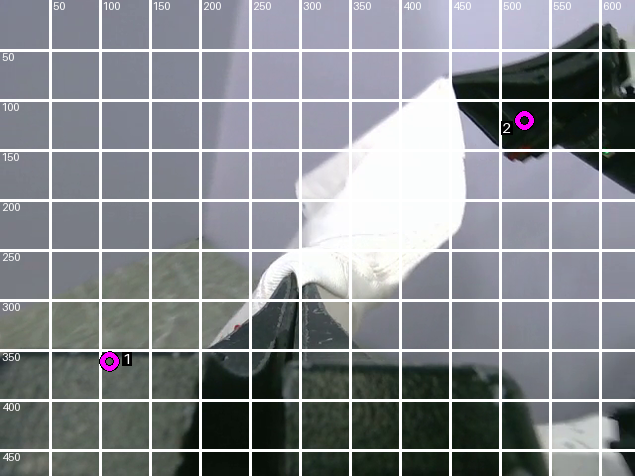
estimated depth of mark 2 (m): 0.33
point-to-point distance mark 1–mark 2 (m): 0.37
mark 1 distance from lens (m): 0.03
